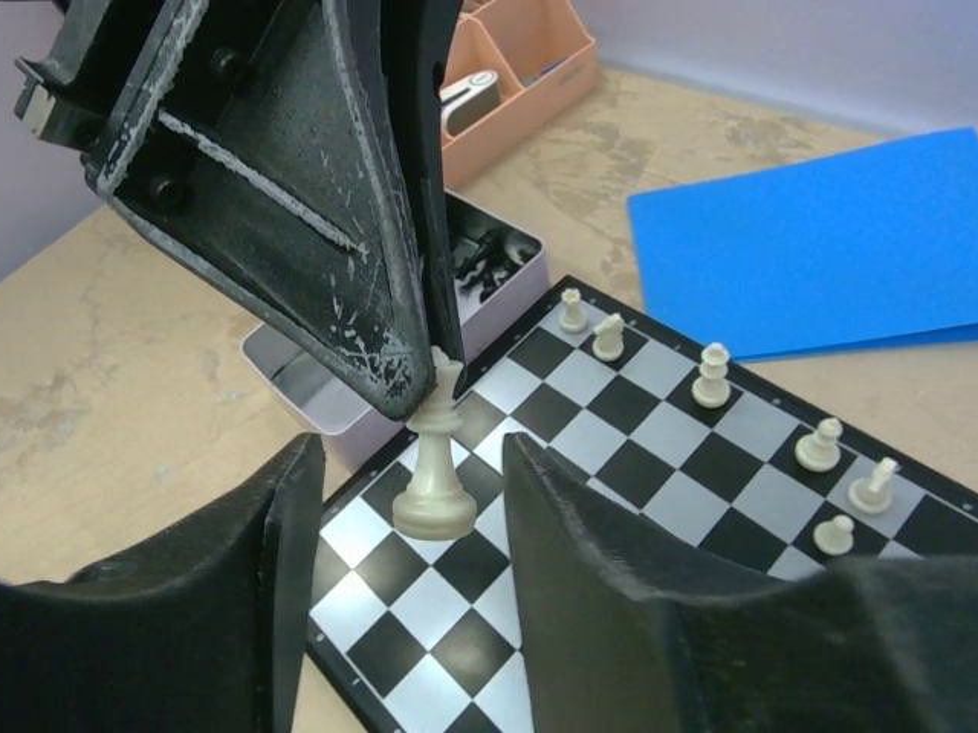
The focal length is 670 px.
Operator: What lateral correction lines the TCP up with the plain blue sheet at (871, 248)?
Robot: right 285 mm
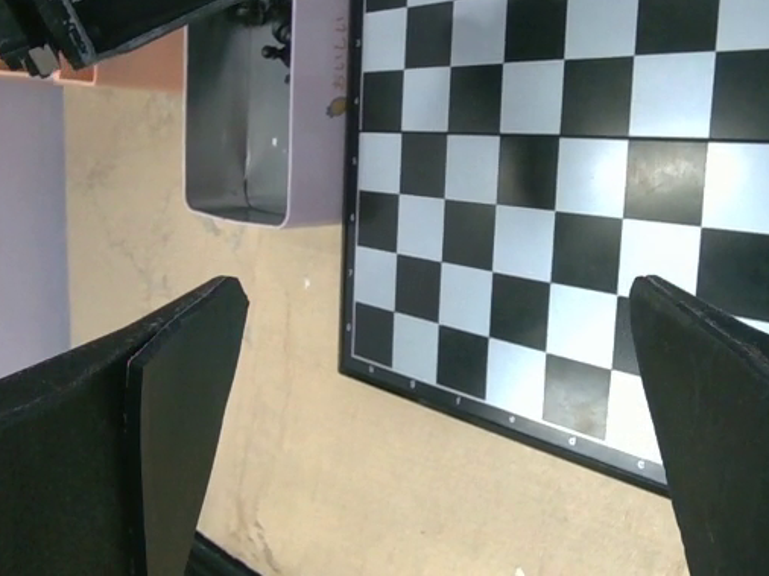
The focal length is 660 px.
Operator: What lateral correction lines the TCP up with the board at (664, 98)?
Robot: right 87 mm
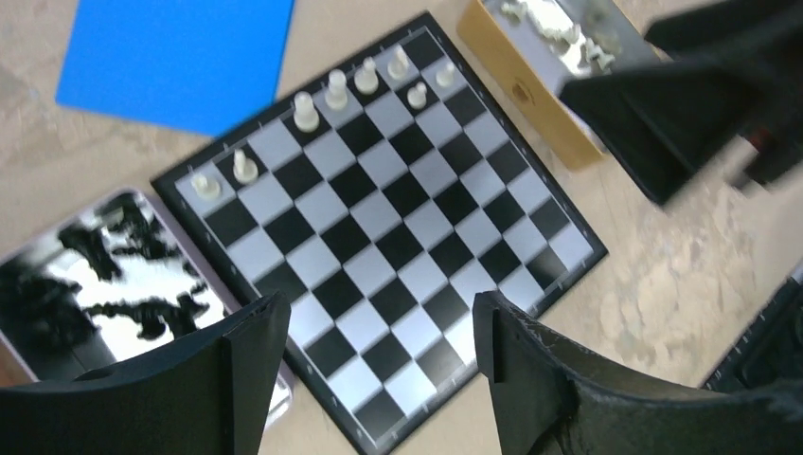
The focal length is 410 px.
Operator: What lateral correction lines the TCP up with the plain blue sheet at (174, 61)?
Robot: left 185 mm
